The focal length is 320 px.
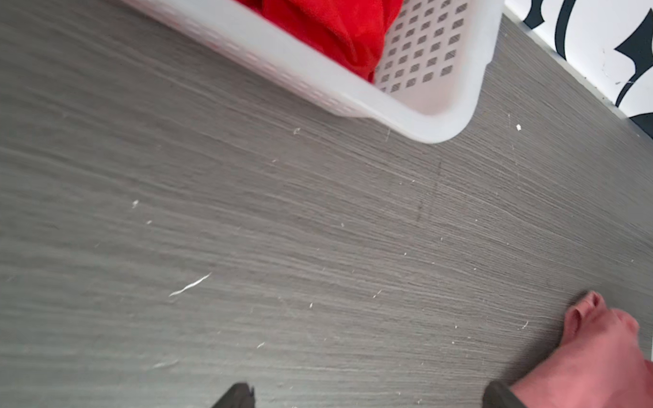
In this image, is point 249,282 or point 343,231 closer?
point 249,282

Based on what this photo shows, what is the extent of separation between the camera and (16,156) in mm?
192

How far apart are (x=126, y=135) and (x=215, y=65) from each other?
0.070 metres

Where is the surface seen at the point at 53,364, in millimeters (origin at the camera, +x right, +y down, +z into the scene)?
(-147, 83, 190)

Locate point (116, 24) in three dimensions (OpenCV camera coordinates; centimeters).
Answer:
(-12.3, -9.9, 21.3)

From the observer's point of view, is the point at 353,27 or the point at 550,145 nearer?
the point at 353,27

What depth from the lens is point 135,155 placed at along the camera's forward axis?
0.211m

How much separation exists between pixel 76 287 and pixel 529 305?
0.405 meters

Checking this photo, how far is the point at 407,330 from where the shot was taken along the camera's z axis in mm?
275

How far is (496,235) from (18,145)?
0.374 metres

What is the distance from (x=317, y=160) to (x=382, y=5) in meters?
0.113

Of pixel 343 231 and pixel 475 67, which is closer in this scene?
pixel 475 67

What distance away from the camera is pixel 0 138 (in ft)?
0.625

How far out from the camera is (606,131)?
42.5 cm

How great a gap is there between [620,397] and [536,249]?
16.4cm

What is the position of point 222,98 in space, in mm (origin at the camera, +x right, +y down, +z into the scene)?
(-68, -66, 232)

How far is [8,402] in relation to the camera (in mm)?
183

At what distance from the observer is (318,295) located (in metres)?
0.247

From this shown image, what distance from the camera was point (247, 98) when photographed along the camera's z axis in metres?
0.238

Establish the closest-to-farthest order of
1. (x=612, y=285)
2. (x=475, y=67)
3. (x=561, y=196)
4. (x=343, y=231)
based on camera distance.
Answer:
1. (x=475, y=67)
2. (x=343, y=231)
3. (x=561, y=196)
4. (x=612, y=285)

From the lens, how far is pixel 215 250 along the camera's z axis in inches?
8.79

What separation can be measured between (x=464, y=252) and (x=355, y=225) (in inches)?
4.90

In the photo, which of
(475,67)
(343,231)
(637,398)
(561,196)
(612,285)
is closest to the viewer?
(475,67)
